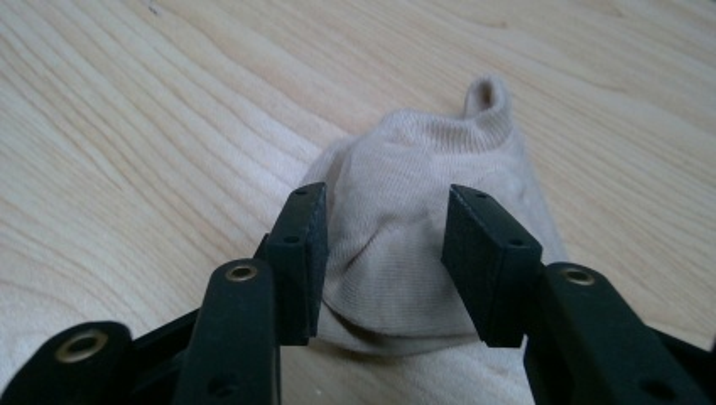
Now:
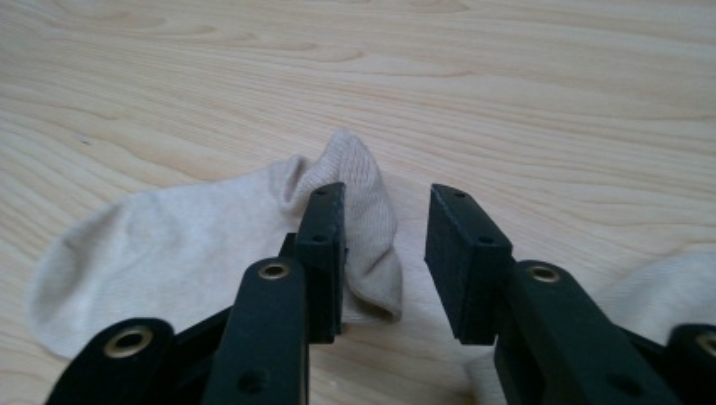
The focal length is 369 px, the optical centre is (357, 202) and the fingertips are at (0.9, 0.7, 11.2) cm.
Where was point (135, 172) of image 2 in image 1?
[221, 73]
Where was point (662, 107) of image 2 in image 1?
out of view
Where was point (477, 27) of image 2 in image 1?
[631, 41]
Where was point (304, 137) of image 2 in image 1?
[437, 101]
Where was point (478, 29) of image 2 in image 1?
[633, 44]
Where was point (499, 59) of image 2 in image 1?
[653, 87]
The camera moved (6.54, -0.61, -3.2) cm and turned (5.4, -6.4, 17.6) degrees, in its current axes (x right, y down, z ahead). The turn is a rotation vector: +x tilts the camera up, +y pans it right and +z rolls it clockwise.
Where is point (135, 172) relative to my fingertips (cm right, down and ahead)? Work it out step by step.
Same point in image 1: (221, 73)
Lens distortion: small
Without the rotation = (221, 73) rotated by (-5.4, 6.4, -17.6) degrees = (243, 152)
Disparity in x = 243 - 135 = 108 px
Pixels from centre = 243 - 357 = -114 px
Depth = (focal length * move right - pixels from centre * move ahead) / disparity = (369 * 6.54 - (-114) * (-3.2)) / 108 = (2413.26 - 364.8) / 108 = 2048.46 / 108 = 19.0 cm
Right of the camera = (x - centre x) * depth / focal length = (135 - 357) * 19.0 / 369 = -11.4 cm
Down from the camera = (y - centre y) * depth / focal length = (172 - 202) * 19.0 / 369 = -1.5 cm
Offset = (right, down, depth) - fingertips = (-11.4, -1.5, 19.0) - (0.9, 0.7, 11.2) = (-12.3, -2.2, 7.8) cm
Is that point where the fingertips would close? no
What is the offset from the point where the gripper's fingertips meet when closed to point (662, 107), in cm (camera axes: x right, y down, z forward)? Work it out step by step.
Same point in image 1: out of view, so can't triangulate
Depth ≈ 16.7 cm
Right of the camera ≈ 14.0 cm
Down from the camera ≈ -4.4 cm
Offset = (right, down, depth) - fingertips = (14.0, -4.4, 16.7) - (0.9, 0.7, 11.2) = (13.1, -5.1, 5.5) cm
Is that point where the fingertips would close? no
